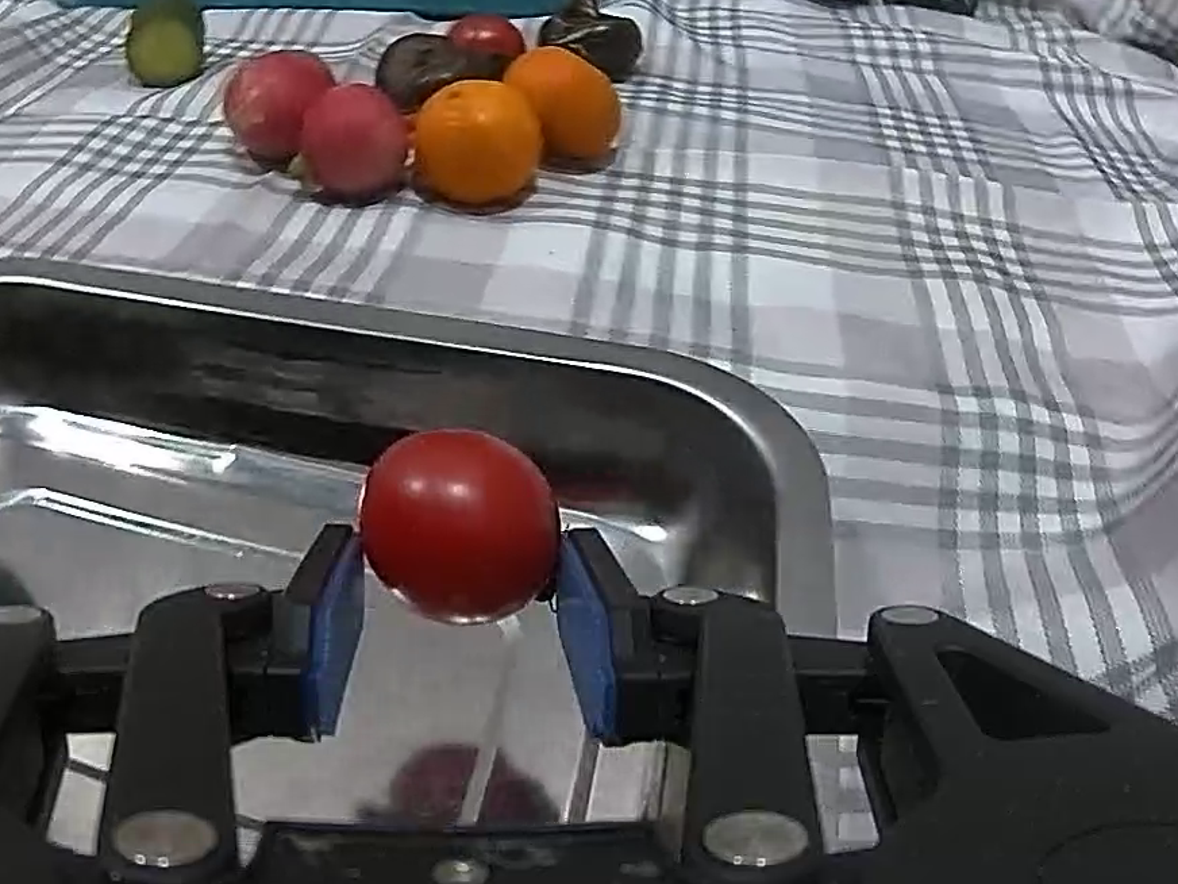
What would you say the width of the tangerine at (474, 138) is (centimetres)? Format: JSON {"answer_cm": 4.1}
Give me the range from the camera to the tray at (151, 431). (in centimetres) Format: JSON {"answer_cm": 26.5}
What distance separates the soft plaid cloth at (1127, 285) from the tangerine at (474, 138) (centimetres)? Format: JSON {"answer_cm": 22.4}
